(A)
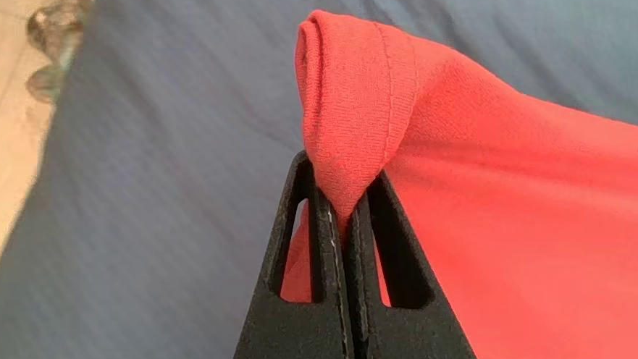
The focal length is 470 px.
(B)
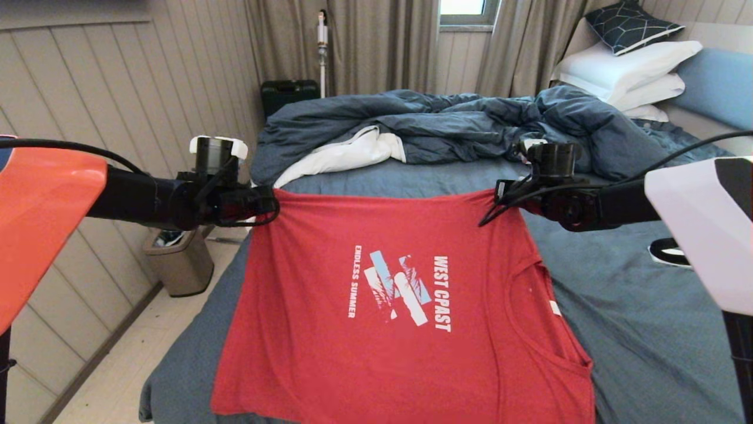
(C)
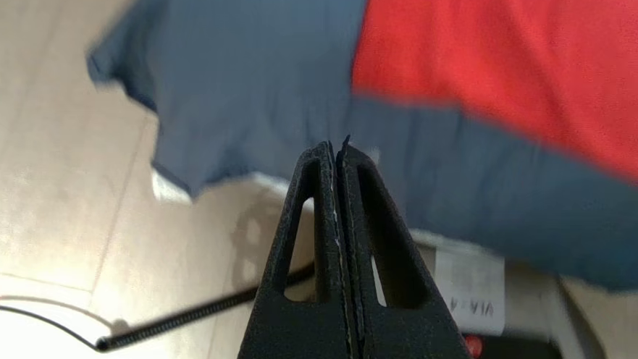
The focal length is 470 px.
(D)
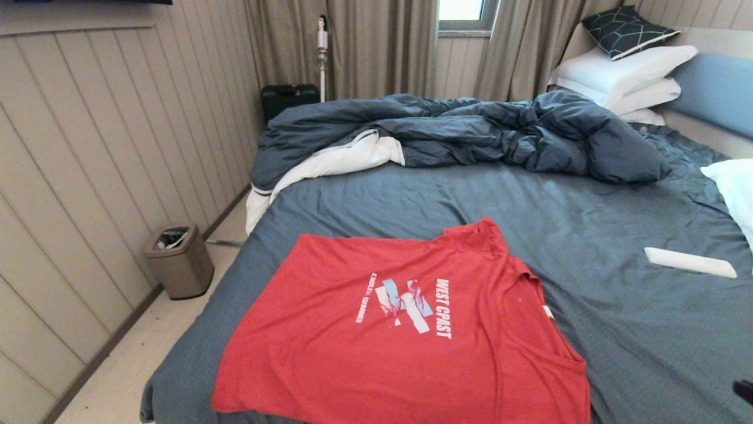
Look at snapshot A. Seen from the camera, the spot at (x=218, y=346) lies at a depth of 0.24 metres.
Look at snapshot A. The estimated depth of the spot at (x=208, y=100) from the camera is 0.27 metres.
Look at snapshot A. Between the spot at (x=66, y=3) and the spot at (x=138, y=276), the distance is 0.76 metres.
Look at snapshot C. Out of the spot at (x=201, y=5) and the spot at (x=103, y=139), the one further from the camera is the spot at (x=103, y=139).
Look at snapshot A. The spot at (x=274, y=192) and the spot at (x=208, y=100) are 0.07 metres apart.
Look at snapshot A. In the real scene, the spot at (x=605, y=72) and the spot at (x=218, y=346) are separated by 0.35 metres, point to point.
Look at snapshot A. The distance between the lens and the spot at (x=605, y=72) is 0.38 metres.
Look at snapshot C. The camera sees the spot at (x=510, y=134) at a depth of 0.34 metres.
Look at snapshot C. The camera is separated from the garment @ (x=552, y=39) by 0.32 metres.
